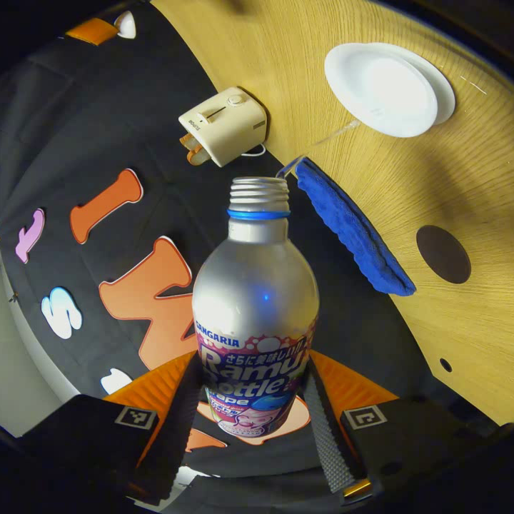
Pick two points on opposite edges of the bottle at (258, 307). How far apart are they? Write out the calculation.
Actual span ≈ 5.5 cm
Opposite edges: (193, 307), (318, 307)
Apparent span = 318 - 193 = 125 px
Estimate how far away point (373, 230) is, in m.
0.37
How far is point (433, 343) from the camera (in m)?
0.38
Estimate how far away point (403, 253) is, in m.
0.33
